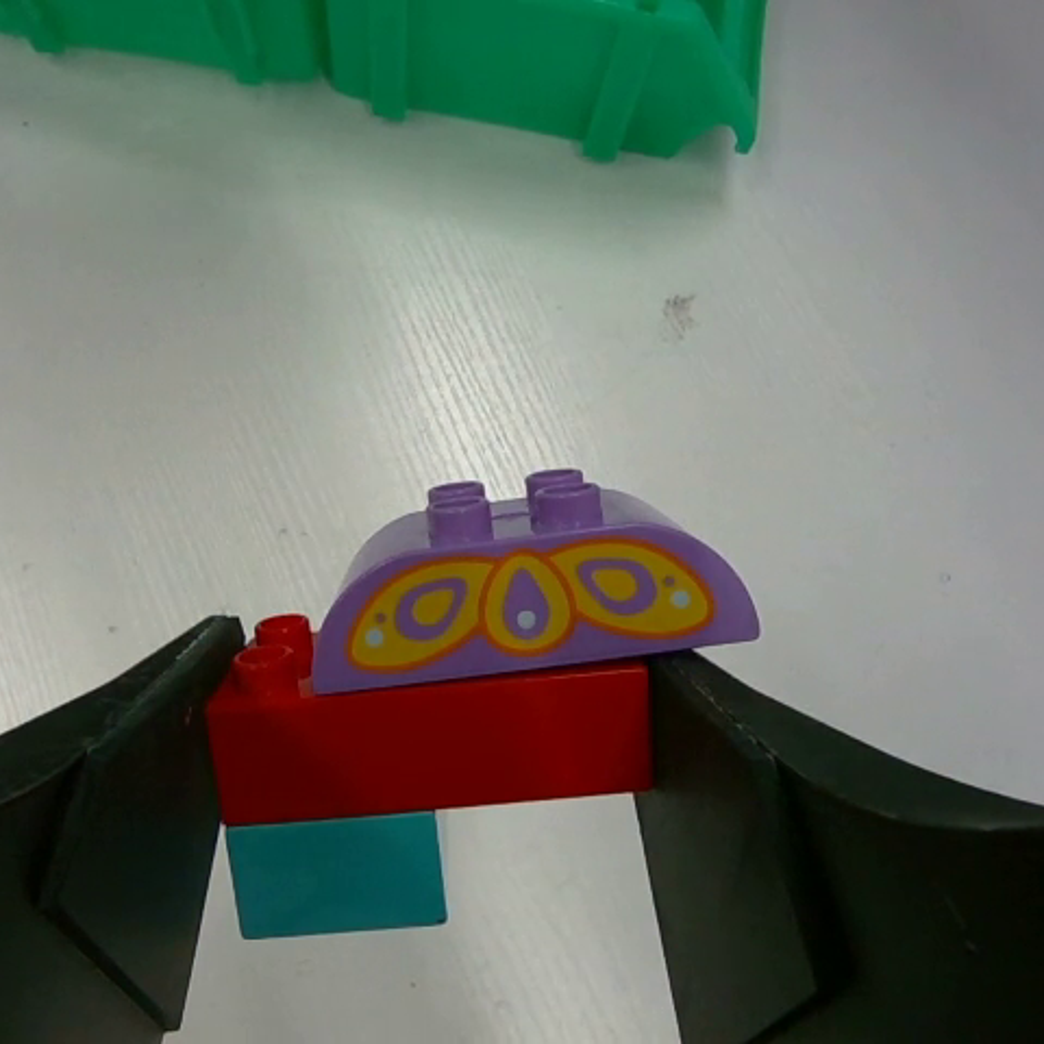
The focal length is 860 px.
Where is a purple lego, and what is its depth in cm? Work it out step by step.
Pixel: (568, 575)
Edge pixels: (340, 595), (710, 548)
Span in the image = √((710 − 340)² + (595 − 548)²) = 373 px
Real span ≈ 5.1 cm
Depth = focal length × real span / span in the image = 860 × 5.1 / 373 = 11.8 cm
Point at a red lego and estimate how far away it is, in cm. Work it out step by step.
Pixel: (538, 734)
Edge pixels: (210, 724), (646, 692)
Span in the image = √((646 − 210)² + (724 − 692)²) = 437 px
Real span ≈ 6.2 cm
Depth = focal length × real span / span in the image = 860 × 6.2 / 437 = 12.2 cm
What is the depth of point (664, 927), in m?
0.12
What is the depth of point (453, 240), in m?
0.34
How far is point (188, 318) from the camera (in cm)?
33.1
